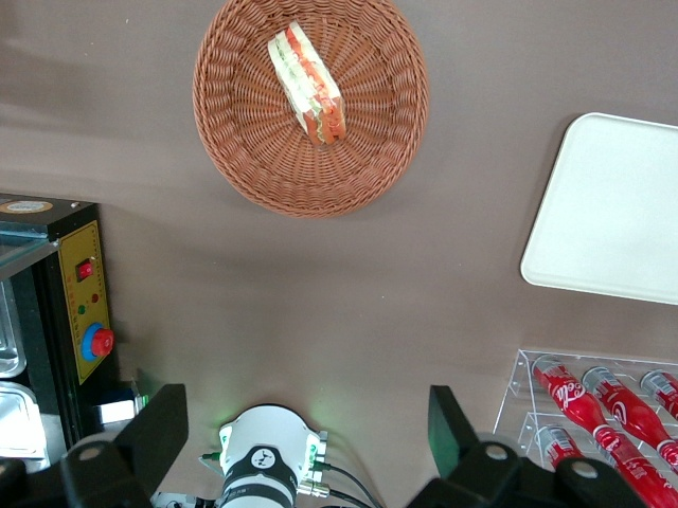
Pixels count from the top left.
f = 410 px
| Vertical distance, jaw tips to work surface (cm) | 47 |
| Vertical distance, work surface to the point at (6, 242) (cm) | 14 |
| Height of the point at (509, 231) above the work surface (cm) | 0 |
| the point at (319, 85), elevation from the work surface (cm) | 12 |
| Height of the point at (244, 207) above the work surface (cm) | 0 |
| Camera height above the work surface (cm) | 60 |
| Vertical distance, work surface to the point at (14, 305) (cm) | 14 |
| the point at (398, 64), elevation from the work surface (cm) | 3 |
